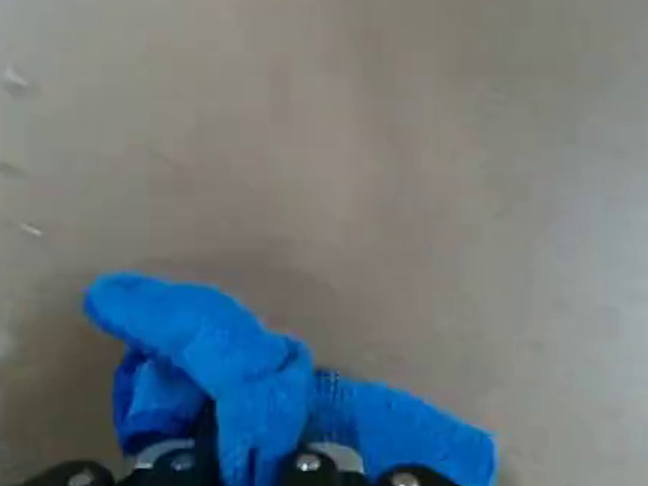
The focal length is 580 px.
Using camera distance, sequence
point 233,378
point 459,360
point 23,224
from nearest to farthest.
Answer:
point 233,378 < point 23,224 < point 459,360

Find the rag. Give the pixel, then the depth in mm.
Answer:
(246, 371), 125 mm

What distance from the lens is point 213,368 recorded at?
0.409 ft

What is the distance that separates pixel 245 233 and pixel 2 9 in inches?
3.86

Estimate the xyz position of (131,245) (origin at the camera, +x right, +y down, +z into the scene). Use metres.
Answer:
(-0.057, 0.001, 0.169)

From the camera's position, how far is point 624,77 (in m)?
0.198

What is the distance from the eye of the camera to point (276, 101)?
0.178 m

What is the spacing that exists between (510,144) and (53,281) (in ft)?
0.482

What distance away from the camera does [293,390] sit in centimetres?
12.5

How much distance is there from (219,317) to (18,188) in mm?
79

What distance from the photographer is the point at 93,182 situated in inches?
6.63

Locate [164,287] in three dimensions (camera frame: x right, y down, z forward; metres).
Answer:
(-0.039, 0.011, 0.141)

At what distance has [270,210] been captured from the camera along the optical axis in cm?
17.7

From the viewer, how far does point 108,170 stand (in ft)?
0.555

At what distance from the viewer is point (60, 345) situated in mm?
164

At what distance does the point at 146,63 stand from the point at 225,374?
0.101m

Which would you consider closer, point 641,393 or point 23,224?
point 23,224

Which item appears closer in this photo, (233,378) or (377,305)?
(233,378)
